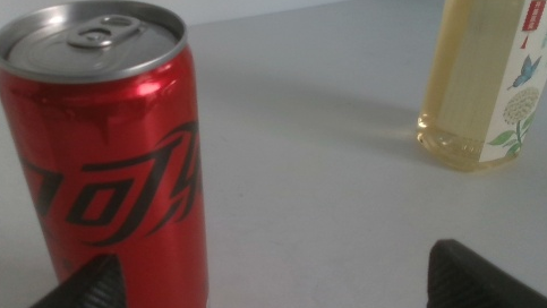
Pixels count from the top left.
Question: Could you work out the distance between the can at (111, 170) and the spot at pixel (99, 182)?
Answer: 0.5 cm.

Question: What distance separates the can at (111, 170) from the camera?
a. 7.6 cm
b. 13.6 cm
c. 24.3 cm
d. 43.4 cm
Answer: b

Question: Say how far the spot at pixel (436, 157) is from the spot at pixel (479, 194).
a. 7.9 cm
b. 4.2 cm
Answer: b

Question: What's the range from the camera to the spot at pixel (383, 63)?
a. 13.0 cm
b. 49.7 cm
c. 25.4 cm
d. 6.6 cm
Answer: b

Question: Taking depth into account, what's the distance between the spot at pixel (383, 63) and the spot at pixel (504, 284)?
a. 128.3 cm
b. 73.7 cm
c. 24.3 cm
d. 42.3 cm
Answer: d

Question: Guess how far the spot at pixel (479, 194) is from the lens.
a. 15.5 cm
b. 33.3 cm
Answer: b

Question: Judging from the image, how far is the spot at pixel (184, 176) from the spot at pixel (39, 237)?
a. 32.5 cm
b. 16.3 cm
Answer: b

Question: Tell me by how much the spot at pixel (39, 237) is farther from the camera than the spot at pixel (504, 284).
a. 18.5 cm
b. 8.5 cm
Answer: a

